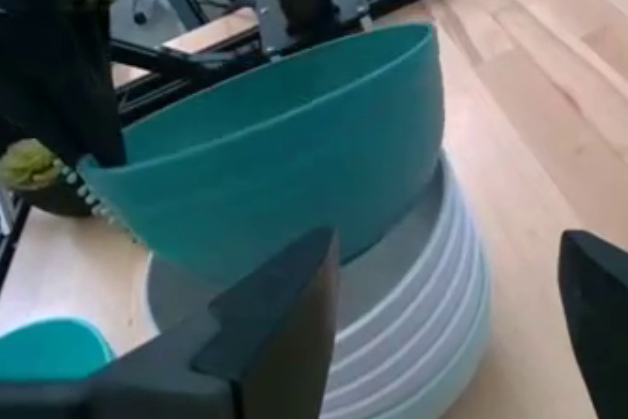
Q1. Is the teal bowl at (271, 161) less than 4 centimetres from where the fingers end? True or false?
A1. false

